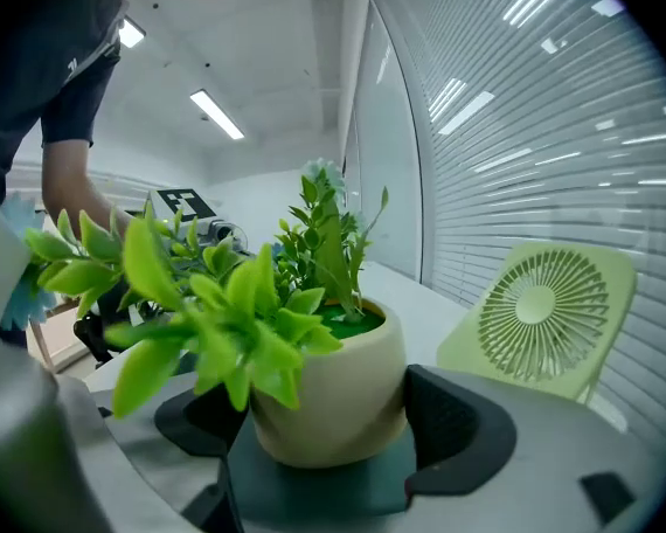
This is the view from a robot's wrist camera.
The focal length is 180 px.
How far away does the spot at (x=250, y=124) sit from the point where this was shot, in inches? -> Around 108.2in
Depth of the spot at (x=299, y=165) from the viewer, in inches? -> Around 135.1in
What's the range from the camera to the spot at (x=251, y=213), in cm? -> Around 363.7cm
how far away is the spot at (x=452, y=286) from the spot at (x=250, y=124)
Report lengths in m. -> Around 4.101m
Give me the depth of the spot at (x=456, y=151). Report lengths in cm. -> Around 36.8cm
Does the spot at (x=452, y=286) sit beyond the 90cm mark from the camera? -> No
